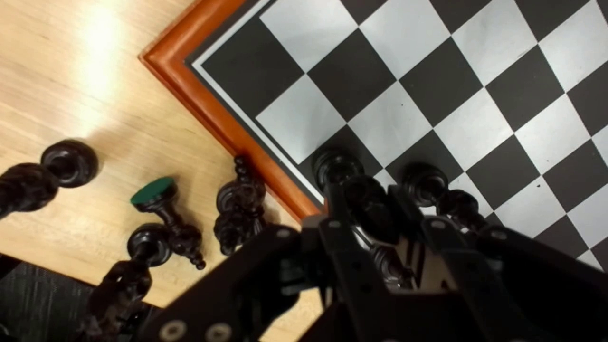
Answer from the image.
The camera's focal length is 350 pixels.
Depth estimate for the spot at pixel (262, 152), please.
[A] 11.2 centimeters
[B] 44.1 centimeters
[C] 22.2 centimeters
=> C
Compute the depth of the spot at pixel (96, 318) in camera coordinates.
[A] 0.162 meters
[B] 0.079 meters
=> A
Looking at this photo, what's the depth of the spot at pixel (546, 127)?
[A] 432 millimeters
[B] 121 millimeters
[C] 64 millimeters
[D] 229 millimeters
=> D
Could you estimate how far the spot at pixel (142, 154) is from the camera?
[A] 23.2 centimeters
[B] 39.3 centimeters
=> A
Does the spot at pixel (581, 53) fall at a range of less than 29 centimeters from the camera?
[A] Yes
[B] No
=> A
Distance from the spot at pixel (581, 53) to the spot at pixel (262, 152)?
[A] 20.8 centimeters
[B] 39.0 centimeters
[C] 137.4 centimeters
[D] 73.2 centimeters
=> A
